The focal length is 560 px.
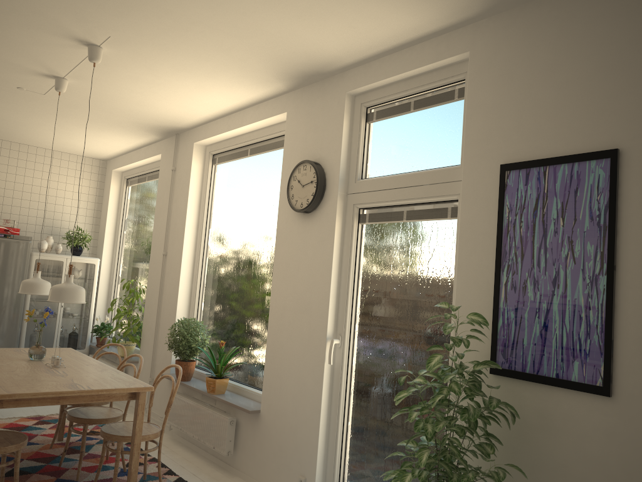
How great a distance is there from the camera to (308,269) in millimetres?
3790

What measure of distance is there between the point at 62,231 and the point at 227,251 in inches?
125

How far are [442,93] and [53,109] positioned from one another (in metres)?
3.79

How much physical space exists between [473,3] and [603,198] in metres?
1.17

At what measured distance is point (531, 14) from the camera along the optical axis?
2687mm

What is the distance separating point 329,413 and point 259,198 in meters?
1.94

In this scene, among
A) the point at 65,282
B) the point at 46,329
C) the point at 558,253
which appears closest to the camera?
the point at 558,253

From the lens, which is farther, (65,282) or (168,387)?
(168,387)

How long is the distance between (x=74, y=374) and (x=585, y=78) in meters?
3.37

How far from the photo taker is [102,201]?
7.38 metres

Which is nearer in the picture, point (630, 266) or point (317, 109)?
point (630, 266)

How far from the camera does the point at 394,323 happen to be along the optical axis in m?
3.29

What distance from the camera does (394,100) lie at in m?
3.51

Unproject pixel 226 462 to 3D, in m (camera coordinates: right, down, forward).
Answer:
(-0.73, 1.74, 4.30)

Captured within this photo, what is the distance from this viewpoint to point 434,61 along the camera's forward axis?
313 centimetres

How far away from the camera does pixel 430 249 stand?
3144mm

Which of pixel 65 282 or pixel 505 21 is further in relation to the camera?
pixel 65 282

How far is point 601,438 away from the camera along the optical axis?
2.21 metres

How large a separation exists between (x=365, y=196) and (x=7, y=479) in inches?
119

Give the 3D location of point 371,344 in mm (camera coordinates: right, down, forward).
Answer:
(310, 662, 3411)

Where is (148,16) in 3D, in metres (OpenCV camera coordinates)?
(-0.98, -1.26, 3.17)

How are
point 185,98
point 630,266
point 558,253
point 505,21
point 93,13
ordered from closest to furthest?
point 630,266
point 558,253
point 505,21
point 93,13
point 185,98

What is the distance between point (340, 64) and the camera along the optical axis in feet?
11.9
